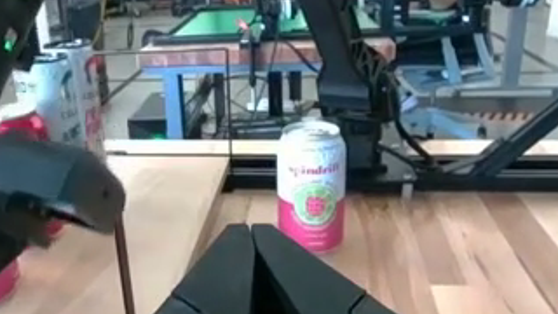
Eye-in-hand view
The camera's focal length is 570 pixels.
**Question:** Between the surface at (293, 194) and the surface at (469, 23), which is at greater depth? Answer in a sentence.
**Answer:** I think the surface at (469, 23).

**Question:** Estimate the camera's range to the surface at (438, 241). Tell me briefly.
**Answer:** About 60.2 cm.

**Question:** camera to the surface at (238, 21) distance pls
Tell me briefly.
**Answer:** 206.7 cm or so.

